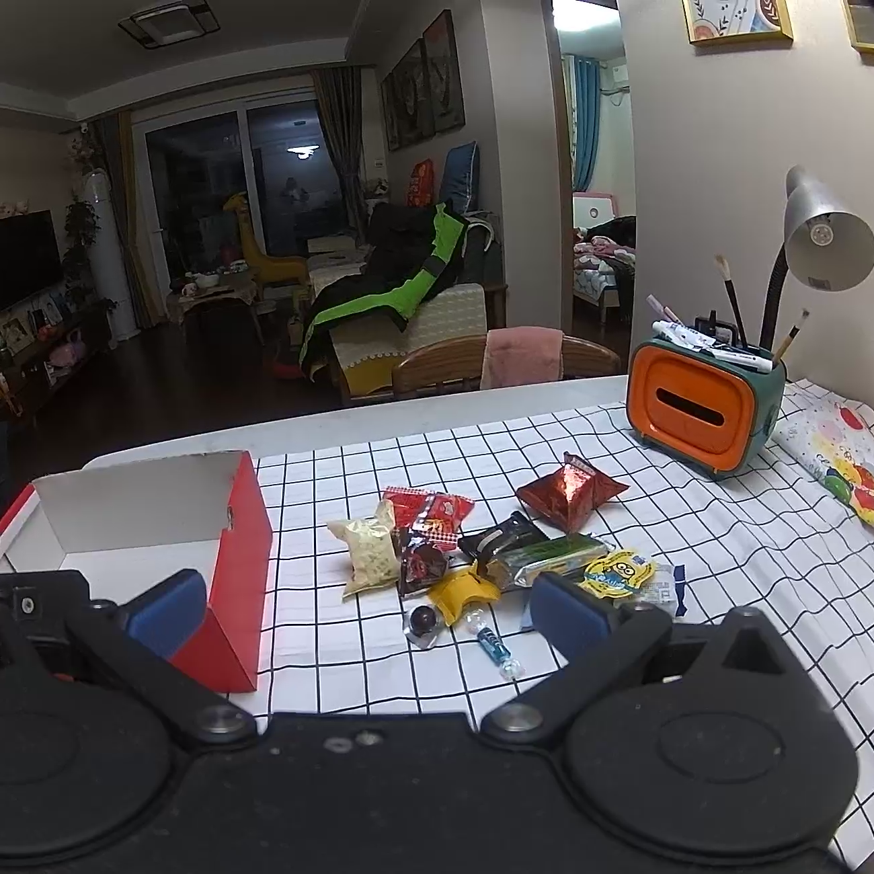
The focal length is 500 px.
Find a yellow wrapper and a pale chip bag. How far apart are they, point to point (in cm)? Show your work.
Yellow wrapper: pixel (466, 592), depth ≈ 40.7 cm
Pale chip bag: pixel (372, 555), depth ≈ 43.8 cm
Difference in the image plane ≈ 8.4 cm
Depth difference = 43.8 - 40.7 = 3.1 cm
Distance = √(difference in the image plane² + depth difference²) = √(8.4² + 3.1²) = 9.0 cm
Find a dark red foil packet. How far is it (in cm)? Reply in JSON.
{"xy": [570, 495], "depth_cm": 47.7}
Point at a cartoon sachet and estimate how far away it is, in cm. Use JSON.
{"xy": [617, 572], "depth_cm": 39.5}
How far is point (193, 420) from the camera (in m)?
2.555
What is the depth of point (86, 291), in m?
3.899
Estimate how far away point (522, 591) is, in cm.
42.5
